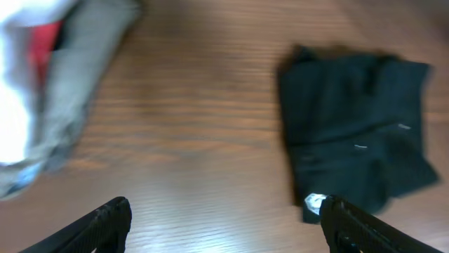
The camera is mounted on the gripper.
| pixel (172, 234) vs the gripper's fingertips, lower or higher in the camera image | Lower |
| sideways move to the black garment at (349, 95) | 14.6 centimeters to the right |
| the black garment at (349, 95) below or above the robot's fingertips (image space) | Above |
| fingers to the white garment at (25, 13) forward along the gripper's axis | 8.8 centimeters |
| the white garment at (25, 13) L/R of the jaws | Left |
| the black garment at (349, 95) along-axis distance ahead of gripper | 18.6 centimeters |
